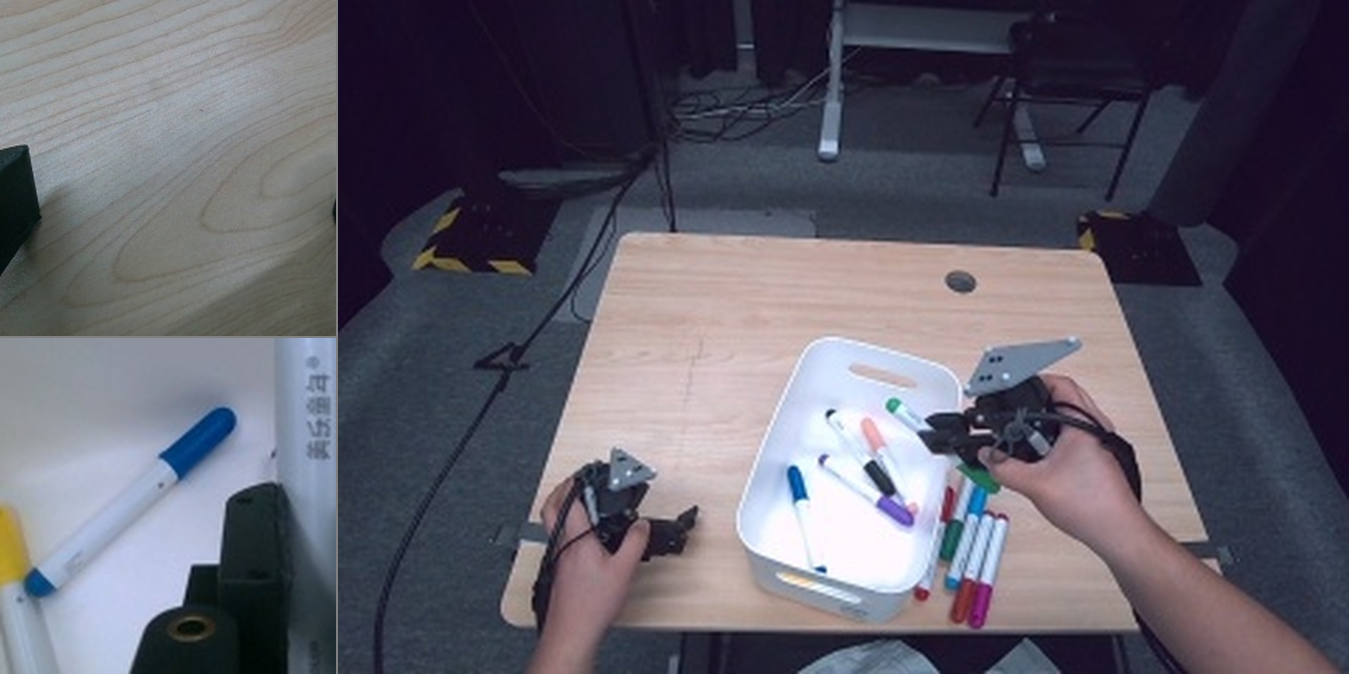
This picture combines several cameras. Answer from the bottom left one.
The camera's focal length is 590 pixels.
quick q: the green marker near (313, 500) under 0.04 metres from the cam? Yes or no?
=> No
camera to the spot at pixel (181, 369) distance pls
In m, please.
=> 0.285
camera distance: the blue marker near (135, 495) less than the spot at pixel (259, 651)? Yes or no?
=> No
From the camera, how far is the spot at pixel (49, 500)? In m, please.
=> 0.316
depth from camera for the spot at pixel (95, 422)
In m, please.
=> 0.305
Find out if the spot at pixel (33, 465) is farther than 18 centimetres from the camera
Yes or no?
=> Yes
